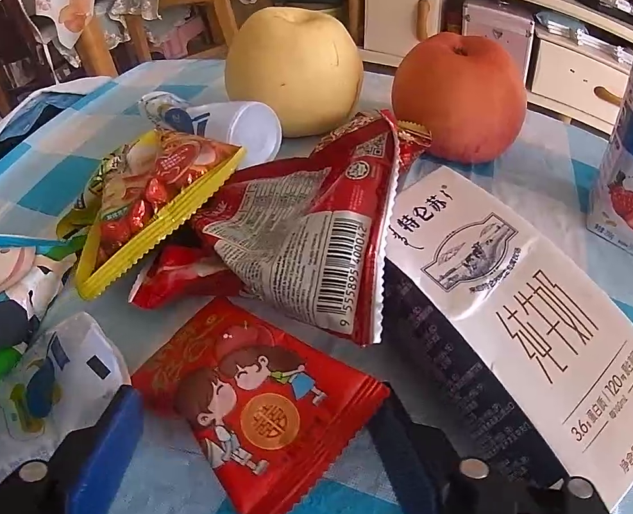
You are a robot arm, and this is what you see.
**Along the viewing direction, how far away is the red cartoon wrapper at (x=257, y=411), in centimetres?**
From the lens, the red cartoon wrapper at (x=257, y=411) is about 10.1 centimetres away.

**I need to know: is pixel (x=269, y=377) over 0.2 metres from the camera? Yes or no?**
no

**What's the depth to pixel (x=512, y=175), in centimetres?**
The distance between the lens and pixel (x=512, y=175) is 20.4 centimetres.

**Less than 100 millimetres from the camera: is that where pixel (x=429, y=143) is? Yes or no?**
no

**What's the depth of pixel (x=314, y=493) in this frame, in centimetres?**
Relative to the camera, pixel (x=314, y=493) sits at a depth of 10.4 centimetres.

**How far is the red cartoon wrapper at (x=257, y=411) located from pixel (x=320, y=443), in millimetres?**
The red cartoon wrapper at (x=257, y=411) and pixel (x=320, y=443) sit about 20 millimetres from each other.

